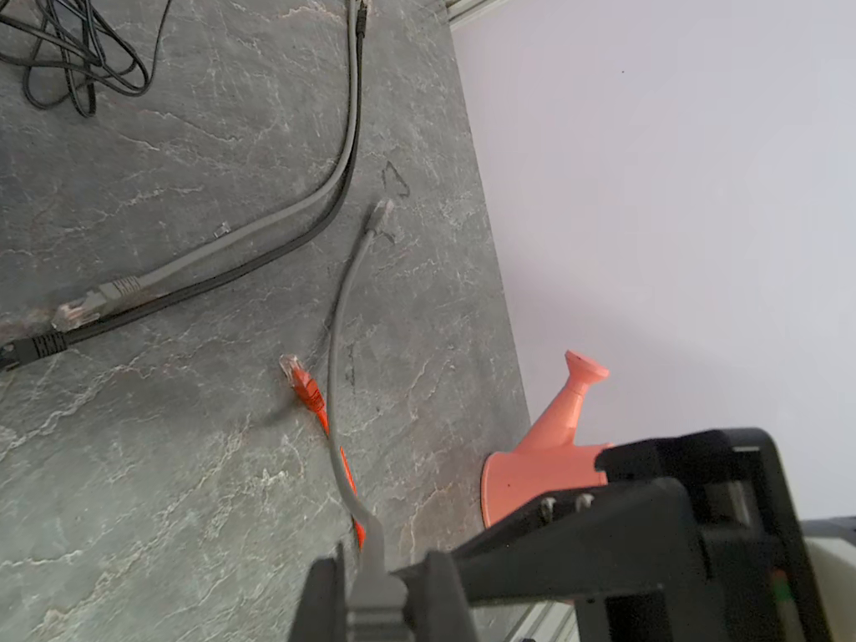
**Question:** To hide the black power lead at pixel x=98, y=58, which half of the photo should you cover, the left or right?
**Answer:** left

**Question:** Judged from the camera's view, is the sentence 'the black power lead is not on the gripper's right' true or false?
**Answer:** true

